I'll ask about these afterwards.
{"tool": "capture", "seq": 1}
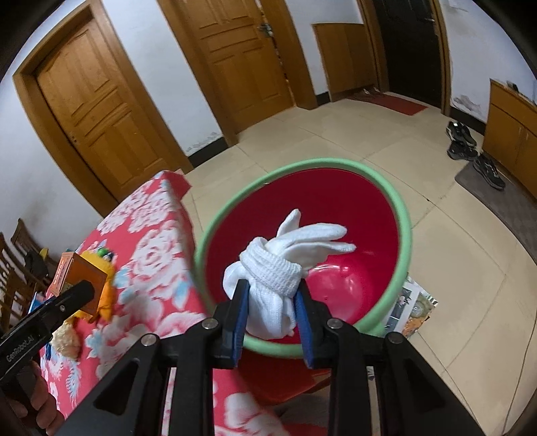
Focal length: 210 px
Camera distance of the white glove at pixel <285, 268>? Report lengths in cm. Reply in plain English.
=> I'd estimate 10 cm.
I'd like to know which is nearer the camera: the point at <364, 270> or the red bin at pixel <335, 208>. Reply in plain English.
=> The nearer one is the red bin at pixel <335, 208>.
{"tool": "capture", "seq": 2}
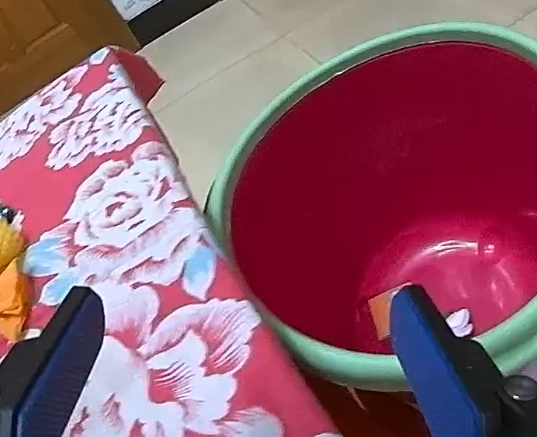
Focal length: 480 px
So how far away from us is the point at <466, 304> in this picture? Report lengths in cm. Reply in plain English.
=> 43 cm.
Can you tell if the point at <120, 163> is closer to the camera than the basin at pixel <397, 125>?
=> yes
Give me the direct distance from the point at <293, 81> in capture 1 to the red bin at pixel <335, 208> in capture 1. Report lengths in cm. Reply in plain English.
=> Looks like 200 cm.
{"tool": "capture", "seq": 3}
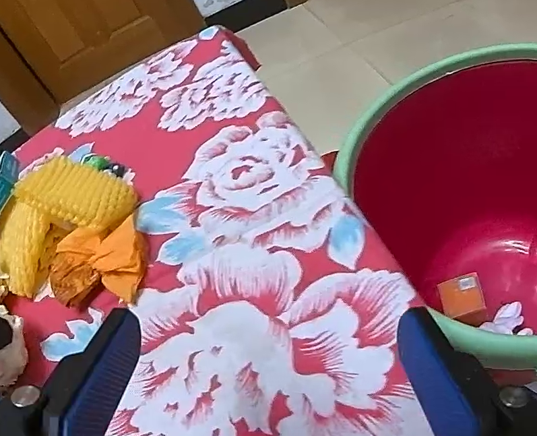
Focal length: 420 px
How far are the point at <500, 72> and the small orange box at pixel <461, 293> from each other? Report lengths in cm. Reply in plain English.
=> Straight line: 22 cm.
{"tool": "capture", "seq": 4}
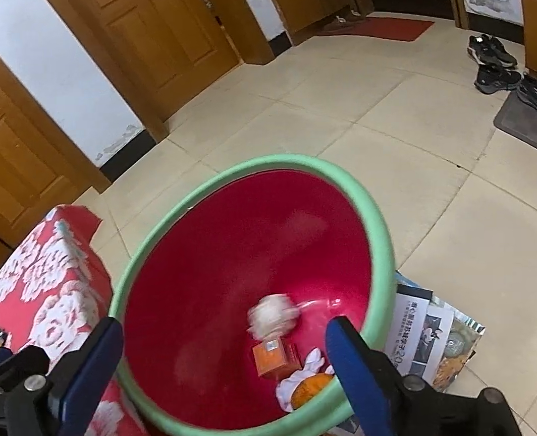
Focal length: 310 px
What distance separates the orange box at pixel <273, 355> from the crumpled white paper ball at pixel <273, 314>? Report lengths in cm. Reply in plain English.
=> Close to 5 cm.
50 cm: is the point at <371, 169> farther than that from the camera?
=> yes
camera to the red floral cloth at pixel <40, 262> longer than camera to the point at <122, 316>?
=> yes
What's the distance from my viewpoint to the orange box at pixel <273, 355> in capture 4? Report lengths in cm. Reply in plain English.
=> Roughly 38 cm.
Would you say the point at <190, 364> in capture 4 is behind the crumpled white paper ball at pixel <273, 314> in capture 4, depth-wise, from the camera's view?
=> no
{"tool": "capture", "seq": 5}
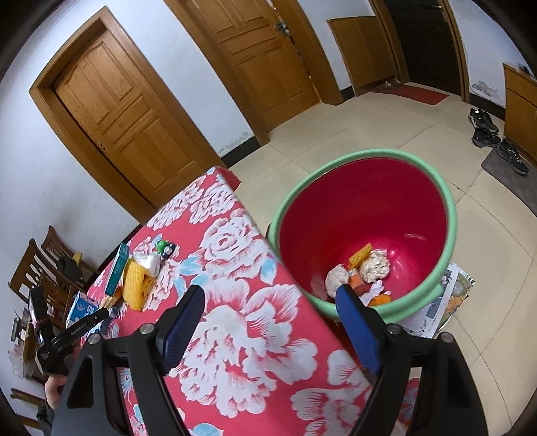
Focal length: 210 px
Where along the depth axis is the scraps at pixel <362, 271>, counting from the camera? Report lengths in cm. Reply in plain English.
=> It's 40 cm away.
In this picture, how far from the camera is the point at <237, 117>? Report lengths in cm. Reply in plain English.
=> It's about 149 cm away.
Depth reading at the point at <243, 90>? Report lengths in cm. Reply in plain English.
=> Roughly 154 cm.
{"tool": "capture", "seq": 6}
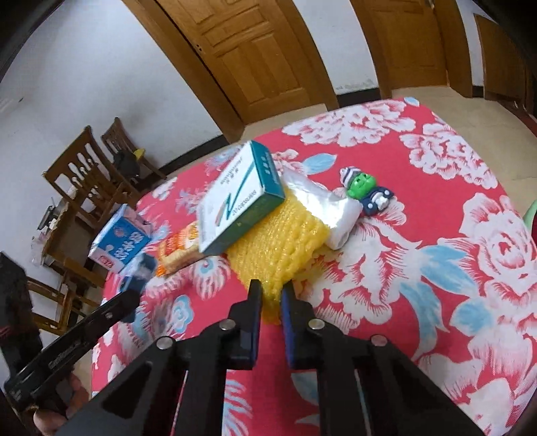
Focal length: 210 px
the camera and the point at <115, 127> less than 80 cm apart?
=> no
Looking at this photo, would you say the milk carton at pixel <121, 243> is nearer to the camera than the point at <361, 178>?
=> no
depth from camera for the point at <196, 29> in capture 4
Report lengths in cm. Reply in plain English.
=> About 178 cm from the camera.
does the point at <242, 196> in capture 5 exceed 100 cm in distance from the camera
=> yes
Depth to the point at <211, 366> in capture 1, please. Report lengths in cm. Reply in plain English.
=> Maybe 6 cm.
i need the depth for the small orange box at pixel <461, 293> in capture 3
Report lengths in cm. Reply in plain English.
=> About 38 cm from the camera.
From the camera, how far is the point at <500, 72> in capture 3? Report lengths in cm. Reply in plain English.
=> 29 cm or so.
